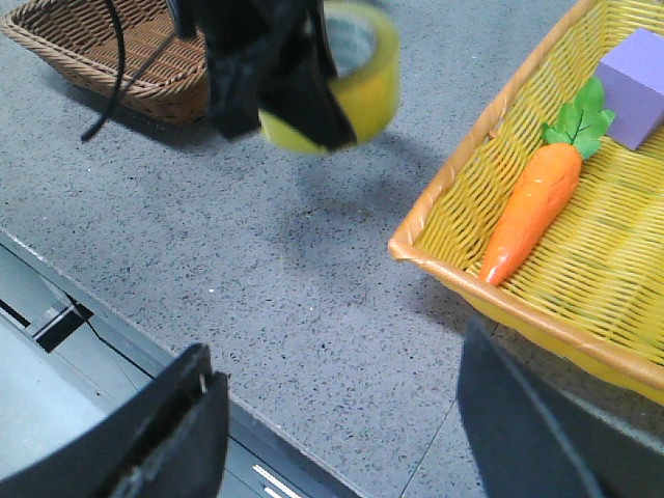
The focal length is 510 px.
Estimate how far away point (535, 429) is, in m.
0.077
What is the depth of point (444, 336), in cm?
33.3
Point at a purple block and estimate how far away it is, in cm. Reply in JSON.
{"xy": [633, 73], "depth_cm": 39.1}
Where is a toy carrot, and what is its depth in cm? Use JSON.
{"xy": [529, 208], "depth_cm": 35.3}
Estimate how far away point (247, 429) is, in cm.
31.5
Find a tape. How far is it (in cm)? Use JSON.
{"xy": [368, 78], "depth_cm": 30.9}
